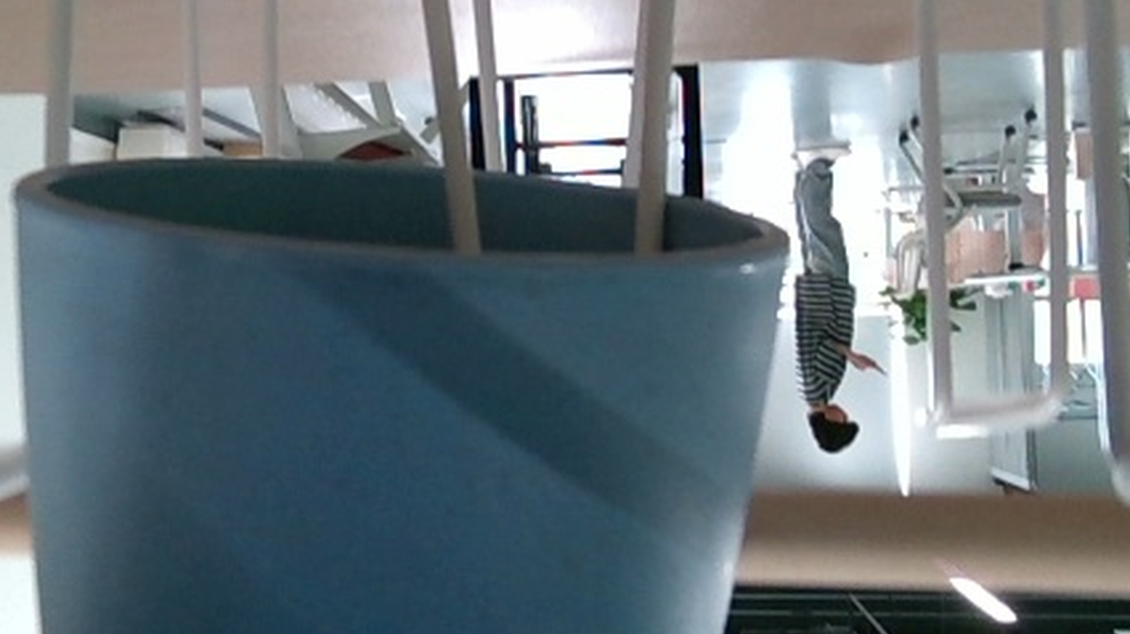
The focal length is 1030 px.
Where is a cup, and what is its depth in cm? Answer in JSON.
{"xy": [380, 534], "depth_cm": 7.4}
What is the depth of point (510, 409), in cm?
7.3
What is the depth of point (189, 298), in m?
0.072
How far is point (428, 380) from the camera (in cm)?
7.2
